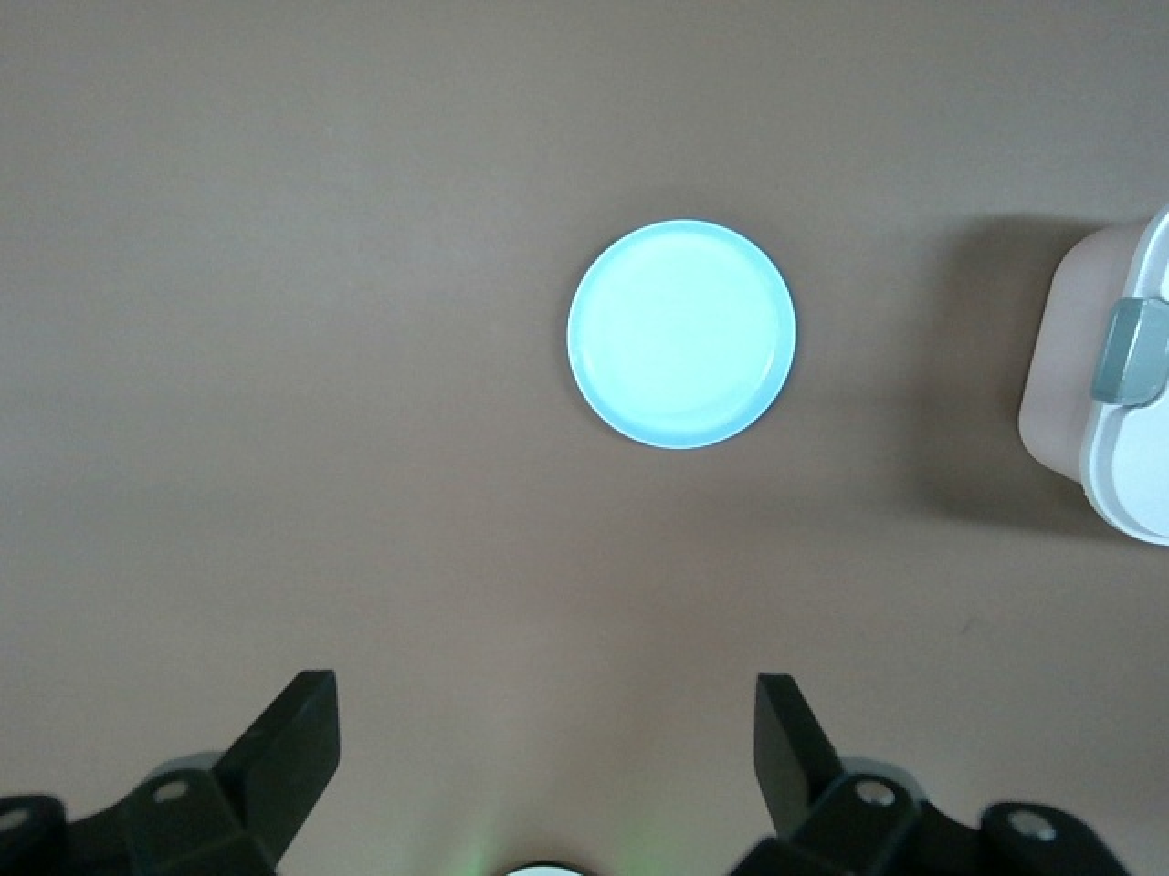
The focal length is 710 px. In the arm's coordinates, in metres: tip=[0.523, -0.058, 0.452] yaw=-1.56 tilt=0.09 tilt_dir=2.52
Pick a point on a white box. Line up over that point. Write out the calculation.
White box: at (1116, 420)
Where the gripper would land: (606, 433)
Error right in the image ~ 0.326 m
Error up in the image ~ 0.027 m
Image right, in the arm's axes = (cos(yaw), sin(yaw)) = (cos(-1.56), sin(-1.56)) = (0.011, -1.000)
Image up, in the arm's axes = (-sin(yaw), cos(yaw)) = (1.000, 0.011)
Move = error right * image right + error up * image up = 0.326 * (0.011, -1.000) + 0.027 * (1.000, 0.011) = (0.031, -0.326) m
Goal = tip + move = (0.523, -0.058) + (0.031, -0.326) = (0.554, -0.384) m
Length of the move = sqrt(0.031**2 + (-0.326)**2) = 0.327 m
Already lined up (within 0.02 m)? 0.327 >= 0.02, so no
